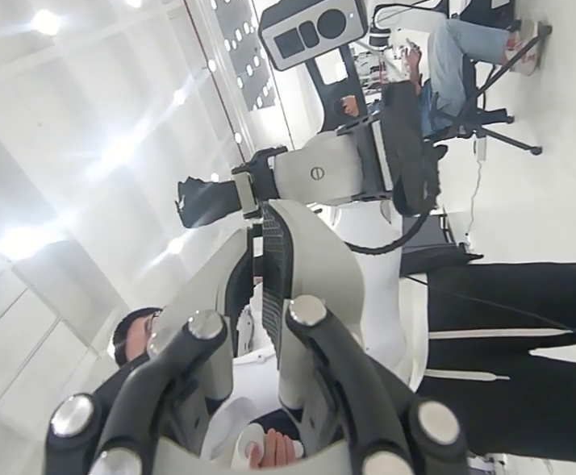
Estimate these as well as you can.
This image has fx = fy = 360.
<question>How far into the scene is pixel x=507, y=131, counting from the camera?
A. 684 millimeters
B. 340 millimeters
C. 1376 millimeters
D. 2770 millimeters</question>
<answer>D</answer>
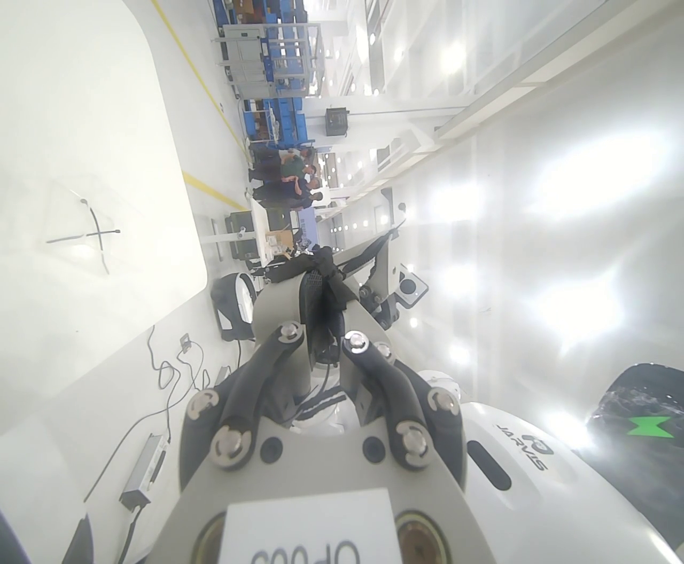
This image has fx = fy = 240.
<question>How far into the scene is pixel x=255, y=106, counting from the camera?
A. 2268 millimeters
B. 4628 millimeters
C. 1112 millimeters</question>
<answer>B</answer>
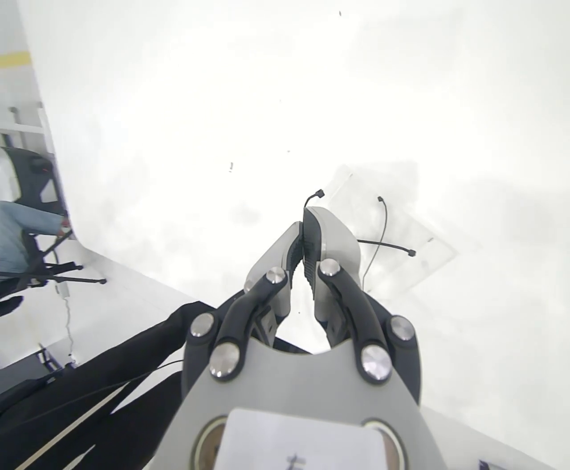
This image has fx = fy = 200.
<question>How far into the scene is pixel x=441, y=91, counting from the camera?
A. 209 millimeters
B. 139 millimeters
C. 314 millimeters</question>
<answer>B</answer>
